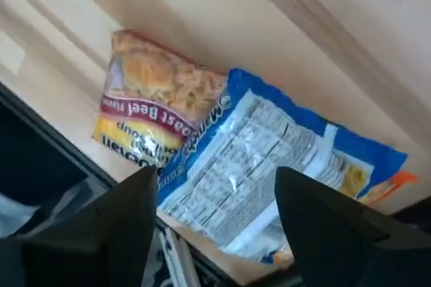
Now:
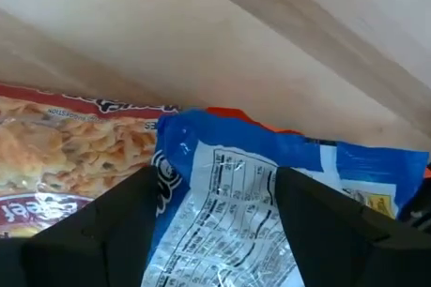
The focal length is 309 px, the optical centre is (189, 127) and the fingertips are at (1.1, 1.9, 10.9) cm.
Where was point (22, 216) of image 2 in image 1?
[135, 113]
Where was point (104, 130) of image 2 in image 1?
[196, 74]
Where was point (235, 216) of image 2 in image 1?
[256, 135]
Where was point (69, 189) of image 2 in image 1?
[166, 103]
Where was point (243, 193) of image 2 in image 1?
[265, 124]
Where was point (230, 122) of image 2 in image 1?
[270, 88]
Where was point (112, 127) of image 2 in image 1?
[201, 73]
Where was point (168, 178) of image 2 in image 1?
[223, 104]
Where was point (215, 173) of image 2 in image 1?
[252, 107]
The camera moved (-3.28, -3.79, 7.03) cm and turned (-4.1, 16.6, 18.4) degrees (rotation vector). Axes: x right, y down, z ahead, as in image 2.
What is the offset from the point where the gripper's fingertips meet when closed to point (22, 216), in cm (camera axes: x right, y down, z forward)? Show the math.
Match in image 1: (135, 113)
Lens distortion: small
With the camera's turn undone = (135, 113) rotated by (4.1, -16.6, -18.4) degrees = (30, 123)
Shift in y = 123 − 216 = -93 px
Pixels from centre = 123 − 127 = -4 px
Depth = (focal length × move down − pixels from centre × move ahead) ÷ shift = (309 × (-3.79) − (-4) × 7.03) ÷ (-93) = (-1171.11 − (-28.12)) ÷ (-93) = -1142.99 ÷ (-93) = 12.3 cm
Right of the camera ≈ -6.8 cm
Down from the camera ≈ 3.6 cm
From the fingertips = (right, down, depth) − fingertips = (-6.8, 3.6, 12.3) − (1.1, 1.9, 10.9) = (-7.9, 1.7, 1.4) cm
If I closed now, would that point be between the fingertips? no
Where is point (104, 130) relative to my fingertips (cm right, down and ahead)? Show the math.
Match in image 1: (196, 74)
Lens distortion: small
With the camera's turn undone = (196, 74) rotated by (4.1, -16.6, -18.4) degrees = (83, 64)
Shift in y = 64 − 130 = -66 px
Pixels from centre = 64 − 127 = -63 px
Depth = (focal length × move down − pixels from centre × move ahead) ÷ shift = (309 × (-3.79) − (-63) × 7.03) ÷ (-66) = (-1171.11 − (-442.89)) ÷ (-66) = -728.22 ÷ (-66) = 11.0 cm
Right of the camera = (x − centre x) × depth ÷ focal length = (104 − 189) × 11.0 ÷ 309 = -3.0 cm
Down from the camera = (y − centre y) × depth ÷ focal length = (130 − 127) × 11.0 ÷ 309 = 0.1 cm
From the fingertips = (right, down, depth) − fingertips = (-3.0, 0.1, 11.0) − (1.1, 1.9, 10.9) = (-4.1, -1.8, 0.1) cm
If I closed now, would that point be between the fingertips? maybe
